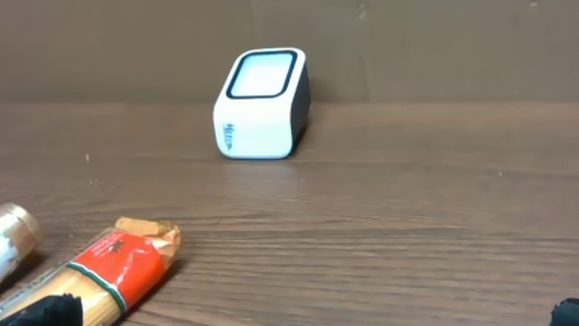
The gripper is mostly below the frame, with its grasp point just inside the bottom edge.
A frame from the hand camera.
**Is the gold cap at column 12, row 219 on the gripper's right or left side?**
left

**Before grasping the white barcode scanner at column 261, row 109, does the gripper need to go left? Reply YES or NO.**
YES

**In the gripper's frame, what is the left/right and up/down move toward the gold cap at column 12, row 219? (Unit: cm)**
left by 25.1 centimetres, down by 15.4 centimetres

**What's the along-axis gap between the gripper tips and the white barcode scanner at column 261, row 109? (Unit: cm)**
41.6 centimetres

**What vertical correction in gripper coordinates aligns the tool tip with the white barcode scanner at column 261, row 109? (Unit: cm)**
down by 11.1 centimetres

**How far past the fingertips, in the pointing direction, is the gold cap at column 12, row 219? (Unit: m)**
0.268 metres

